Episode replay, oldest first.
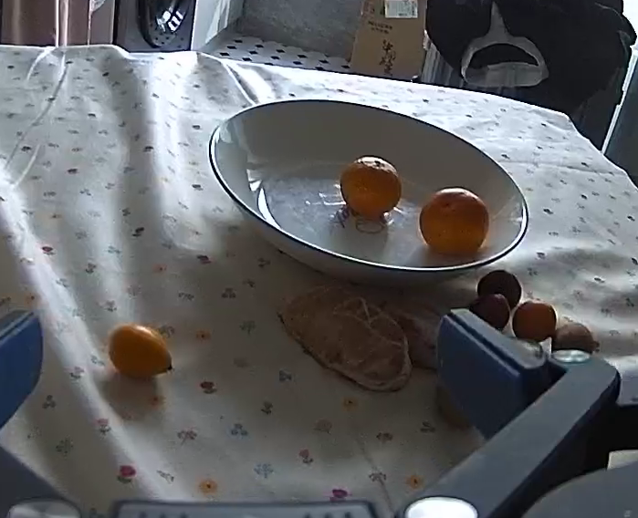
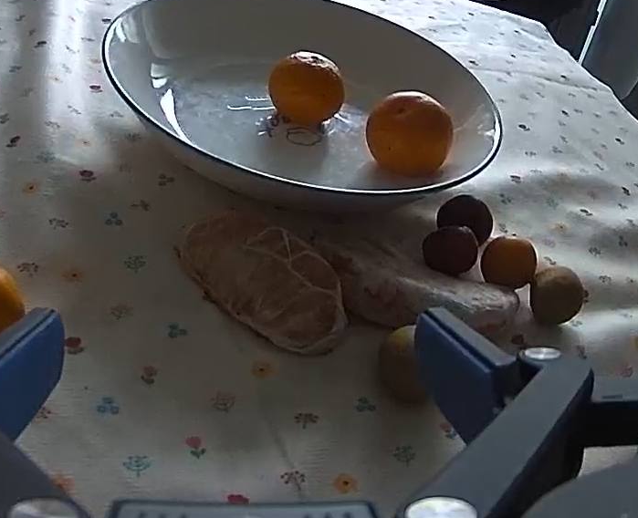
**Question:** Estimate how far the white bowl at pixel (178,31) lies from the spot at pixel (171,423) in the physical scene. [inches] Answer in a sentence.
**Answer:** The Euclidean distance from the spot at pixel (171,423) to the white bowl at pixel (178,31) measures 9.3 inches.

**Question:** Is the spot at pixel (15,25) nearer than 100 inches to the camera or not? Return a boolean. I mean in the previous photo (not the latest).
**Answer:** True

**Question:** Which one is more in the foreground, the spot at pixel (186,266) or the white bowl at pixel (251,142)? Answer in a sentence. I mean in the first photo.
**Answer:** For the spot at pixel (186,266) versus the white bowl at pixel (251,142), closer to the camera is the spot at pixel (186,266).

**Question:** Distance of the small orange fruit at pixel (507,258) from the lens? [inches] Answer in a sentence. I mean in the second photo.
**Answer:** The distance from the camera to the small orange fruit at pixel (507,258) is 11.4 inches.

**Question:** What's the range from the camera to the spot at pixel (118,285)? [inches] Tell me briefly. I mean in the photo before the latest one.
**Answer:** The depth of the spot at pixel (118,285) is 13.6 inches.

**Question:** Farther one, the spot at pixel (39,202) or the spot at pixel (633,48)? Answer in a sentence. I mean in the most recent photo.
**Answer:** For the spot at pixel (39,202) versus the spot at pixel (633,48), the deeper object is the spot at pixel (633,48).

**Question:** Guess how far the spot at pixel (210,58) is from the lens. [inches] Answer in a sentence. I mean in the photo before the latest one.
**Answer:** The camera sees the spot at pixel (210,58) at a depth of 24.5 inches.

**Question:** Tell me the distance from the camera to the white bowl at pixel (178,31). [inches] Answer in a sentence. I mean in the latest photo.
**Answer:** In camera coordinates, the white bowl at pixel (178,31) has a depth of 14.2 inches.

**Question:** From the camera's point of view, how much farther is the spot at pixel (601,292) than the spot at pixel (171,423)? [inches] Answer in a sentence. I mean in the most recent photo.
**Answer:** Relative to the camera, the spot at pixel (601,292) is deeper than the spot at pixel (171,423) by 4.1 inches.

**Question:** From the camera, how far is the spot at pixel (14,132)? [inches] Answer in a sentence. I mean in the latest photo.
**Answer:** Along the camera's viewing axis, the spot at pixel (14,132) is 11.6 inches out.

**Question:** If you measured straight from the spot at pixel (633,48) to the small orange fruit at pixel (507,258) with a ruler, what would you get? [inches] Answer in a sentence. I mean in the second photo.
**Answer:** A straight line from the spot at pixel (633,48) to the small orange fruit at pixel (507,258) would be 47.7 inches long.

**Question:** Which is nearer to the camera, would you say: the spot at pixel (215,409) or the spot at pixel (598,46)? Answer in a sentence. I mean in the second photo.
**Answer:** Of the spot at pixel (215,409) and the spot at pixel (598,46), the camera is closer to the spot at pixel (215,409).

